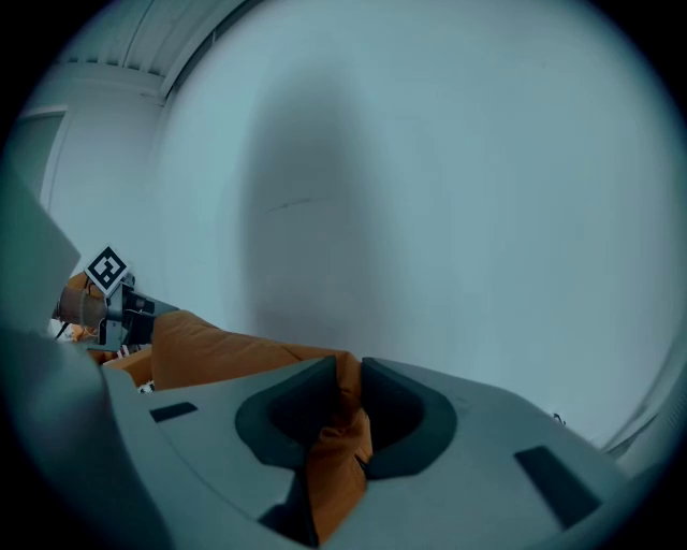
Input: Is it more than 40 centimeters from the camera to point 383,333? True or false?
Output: False
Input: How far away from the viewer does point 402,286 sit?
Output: 19.8 centimeters from the camera.
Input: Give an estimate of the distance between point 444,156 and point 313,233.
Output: roughly 19.9 centimeters
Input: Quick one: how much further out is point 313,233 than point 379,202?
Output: That's about 4.0 centimeters.
